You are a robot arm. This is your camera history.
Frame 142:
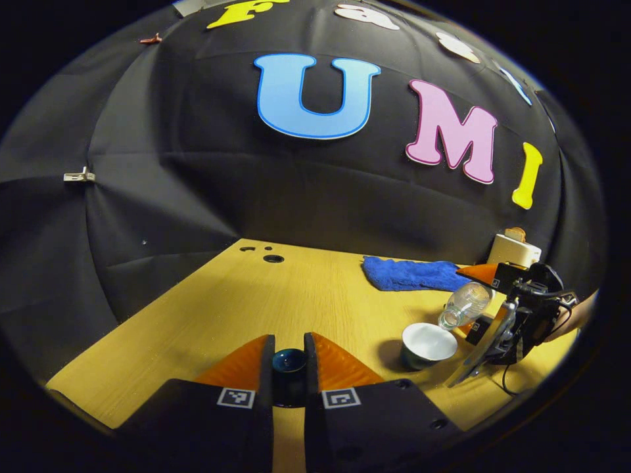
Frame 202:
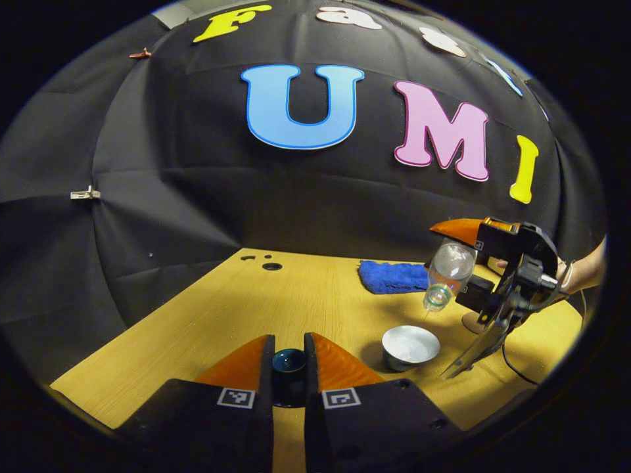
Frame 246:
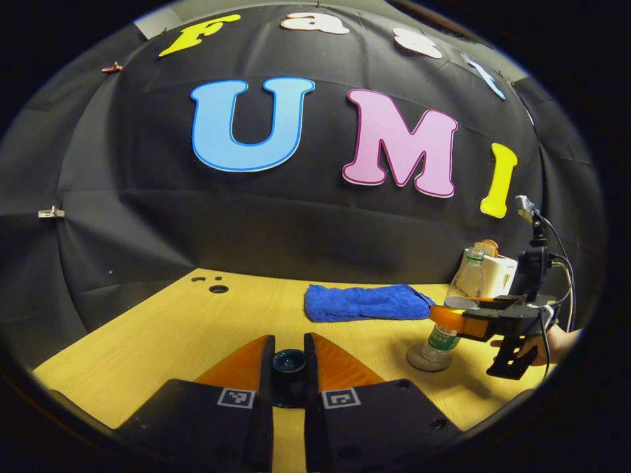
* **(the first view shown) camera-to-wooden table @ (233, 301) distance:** 31.3cm
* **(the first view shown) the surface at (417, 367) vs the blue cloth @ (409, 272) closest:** the surface at (417, 367)
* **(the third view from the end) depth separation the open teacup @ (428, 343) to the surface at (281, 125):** 24.0cm
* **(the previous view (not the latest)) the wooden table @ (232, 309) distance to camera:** 33.4cm
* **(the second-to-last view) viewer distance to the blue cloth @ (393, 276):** 47.3cm
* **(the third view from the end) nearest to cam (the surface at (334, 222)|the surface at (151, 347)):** the surface at (151, 347)
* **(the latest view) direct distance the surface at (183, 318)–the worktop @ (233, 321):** 11.0cm
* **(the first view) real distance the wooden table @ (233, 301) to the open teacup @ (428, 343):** 30.7cm
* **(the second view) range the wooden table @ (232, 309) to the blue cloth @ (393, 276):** 36.4cm
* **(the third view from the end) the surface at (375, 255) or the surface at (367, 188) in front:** the surface at (367, 188)
